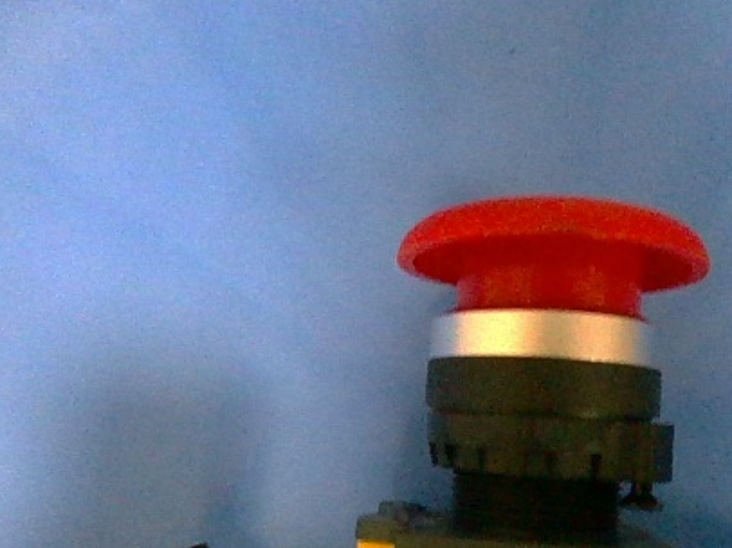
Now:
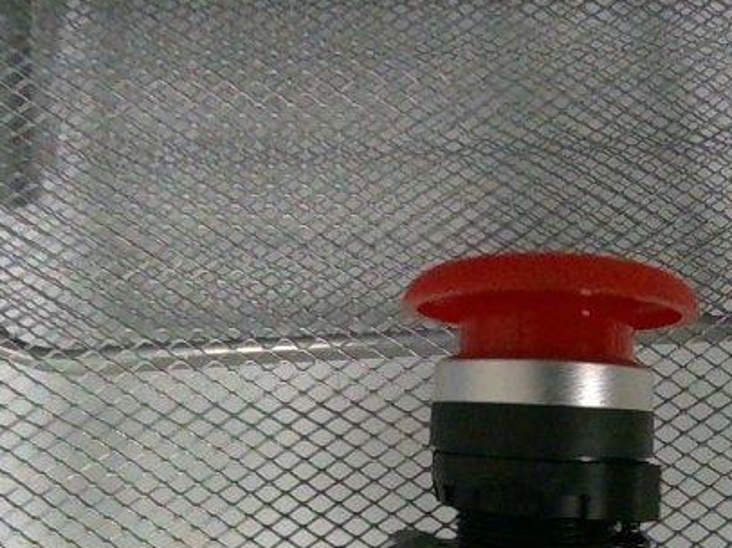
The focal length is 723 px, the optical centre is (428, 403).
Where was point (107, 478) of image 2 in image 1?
out of view
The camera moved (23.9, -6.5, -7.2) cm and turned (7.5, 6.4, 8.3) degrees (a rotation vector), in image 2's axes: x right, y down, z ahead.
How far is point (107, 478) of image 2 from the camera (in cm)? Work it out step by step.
In image 1: out of view, so can't triangulate
Depth: about 19.6 cm
